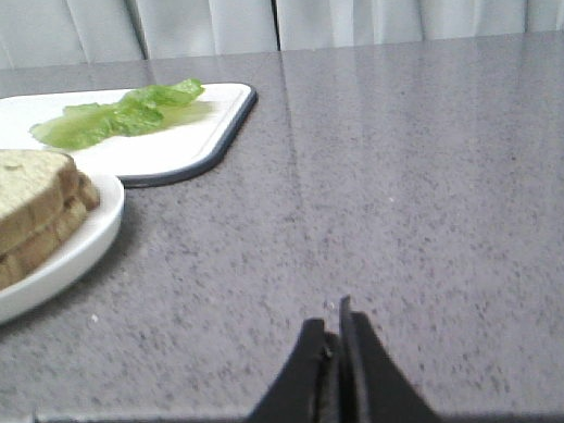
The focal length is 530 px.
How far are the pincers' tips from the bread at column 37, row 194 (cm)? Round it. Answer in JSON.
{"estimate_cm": 24}

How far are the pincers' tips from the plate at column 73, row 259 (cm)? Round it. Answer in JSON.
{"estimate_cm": 20}

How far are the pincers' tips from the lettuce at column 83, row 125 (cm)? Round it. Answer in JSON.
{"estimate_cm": 41}

